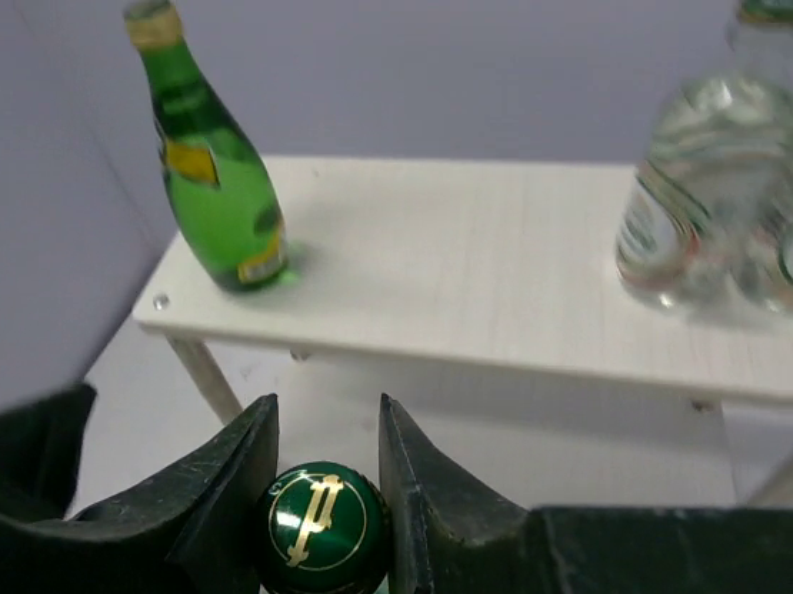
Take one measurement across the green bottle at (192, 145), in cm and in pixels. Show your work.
Physical size ≈ 5.0 cm
Edge pixels: (160, 157), (239, 128)
Size in pixels = √((239 - 160)² + (157 - 128)²) = 84 px
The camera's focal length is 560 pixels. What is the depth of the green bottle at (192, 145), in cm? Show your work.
Distance = focal length × physical size / size in pixels = 560 × 5.0 / 84 = 33.3 cm
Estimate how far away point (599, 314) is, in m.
0.350
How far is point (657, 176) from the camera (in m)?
0.291
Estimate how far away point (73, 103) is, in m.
0.752
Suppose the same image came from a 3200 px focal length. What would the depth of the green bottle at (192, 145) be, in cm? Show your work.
Distance = focal length × physical size / size in pixels = 3200 × 5.0 / 84 = 190.5 cm
